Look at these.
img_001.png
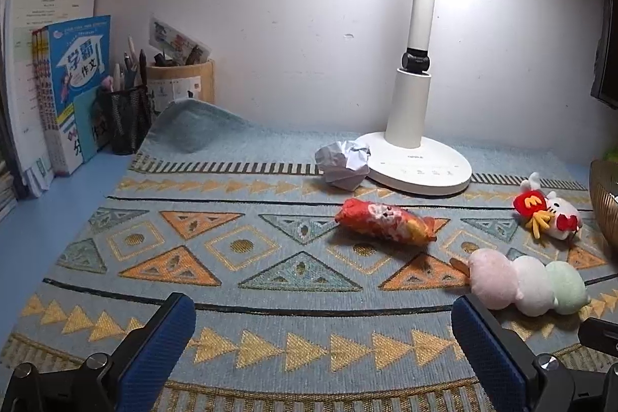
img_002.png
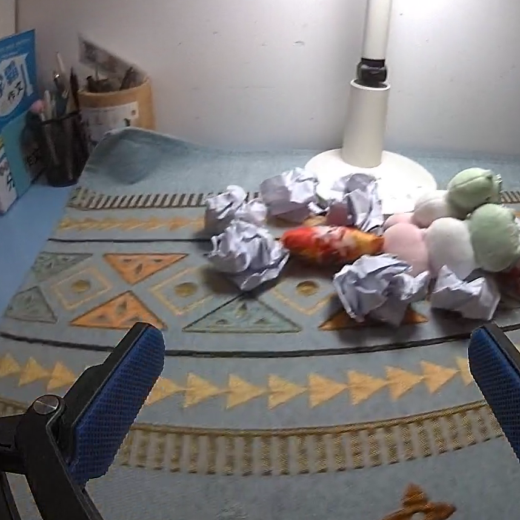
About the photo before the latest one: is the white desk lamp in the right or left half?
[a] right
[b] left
[a] right
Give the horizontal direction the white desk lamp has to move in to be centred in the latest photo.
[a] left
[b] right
[a] left
